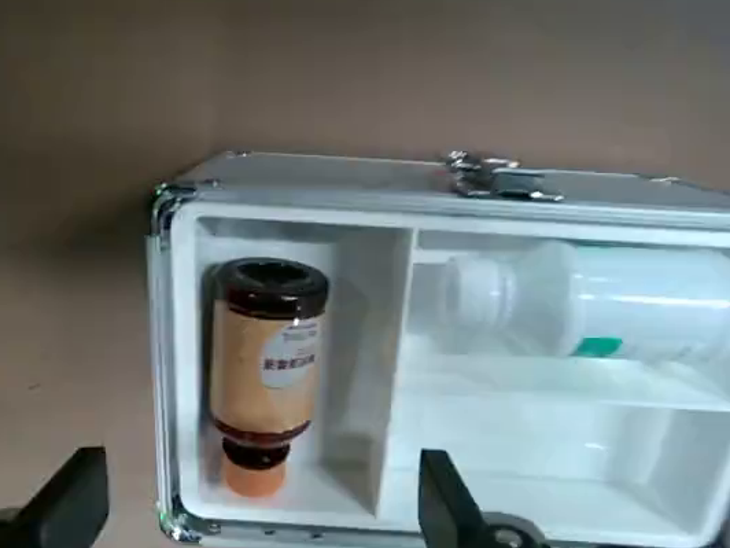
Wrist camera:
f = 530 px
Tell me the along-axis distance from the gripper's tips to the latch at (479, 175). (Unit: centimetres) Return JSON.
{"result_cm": 4.4}

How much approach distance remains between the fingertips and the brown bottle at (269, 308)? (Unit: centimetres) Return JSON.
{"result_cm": 4.1}

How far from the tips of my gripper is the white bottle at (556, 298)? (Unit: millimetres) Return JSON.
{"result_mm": 116}

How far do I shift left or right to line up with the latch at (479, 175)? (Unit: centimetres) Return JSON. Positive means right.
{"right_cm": 7.3}

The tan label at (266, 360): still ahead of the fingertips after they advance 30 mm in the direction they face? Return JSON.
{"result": true}

